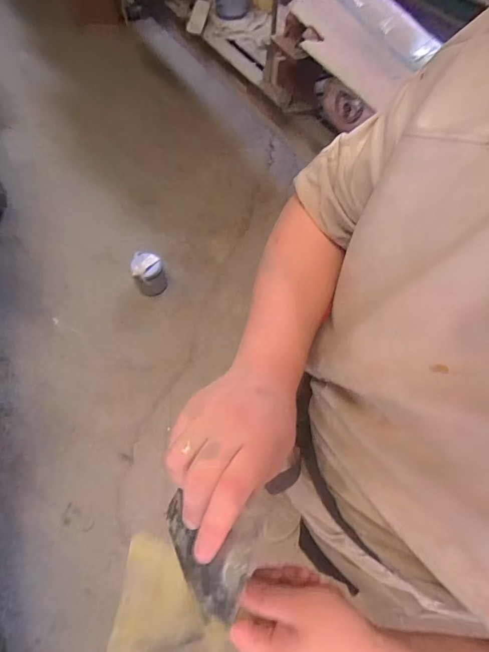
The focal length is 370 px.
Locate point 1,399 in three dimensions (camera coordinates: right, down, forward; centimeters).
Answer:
(-99.4, 30.0, 150.6)

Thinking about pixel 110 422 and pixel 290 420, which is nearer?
pixel 290 420

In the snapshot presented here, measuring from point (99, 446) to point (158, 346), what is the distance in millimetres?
463

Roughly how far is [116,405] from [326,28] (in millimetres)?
1507

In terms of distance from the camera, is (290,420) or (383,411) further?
(383,411)

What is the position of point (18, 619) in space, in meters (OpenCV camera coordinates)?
(-0.736, 0.956, 1.197)

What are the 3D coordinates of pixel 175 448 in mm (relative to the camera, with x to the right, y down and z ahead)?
(-48, 86, 258)

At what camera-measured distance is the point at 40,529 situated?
130.0cm

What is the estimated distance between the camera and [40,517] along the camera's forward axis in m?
1.311

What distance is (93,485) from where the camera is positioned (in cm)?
138.3

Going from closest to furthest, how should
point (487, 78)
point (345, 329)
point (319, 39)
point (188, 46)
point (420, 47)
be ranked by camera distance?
1. point (487, 78)
2. point (345, 329)
3. point (319, 39)
4. point (420, 47)
5. point (188, 46)

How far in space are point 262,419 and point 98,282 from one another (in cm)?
169.5

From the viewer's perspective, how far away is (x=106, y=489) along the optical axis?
1.382m

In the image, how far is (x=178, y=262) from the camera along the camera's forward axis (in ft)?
5.966

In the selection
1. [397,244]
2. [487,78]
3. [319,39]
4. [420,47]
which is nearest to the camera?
[487,78]

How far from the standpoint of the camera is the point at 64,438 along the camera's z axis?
1444mm

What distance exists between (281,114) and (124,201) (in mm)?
909

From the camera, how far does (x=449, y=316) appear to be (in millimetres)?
242

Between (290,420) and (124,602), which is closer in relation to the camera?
(290,420)

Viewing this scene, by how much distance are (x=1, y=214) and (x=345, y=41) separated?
1.652m

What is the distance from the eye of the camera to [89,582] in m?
1.277

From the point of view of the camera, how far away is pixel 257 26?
163.1 cm

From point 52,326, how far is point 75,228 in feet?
1.780
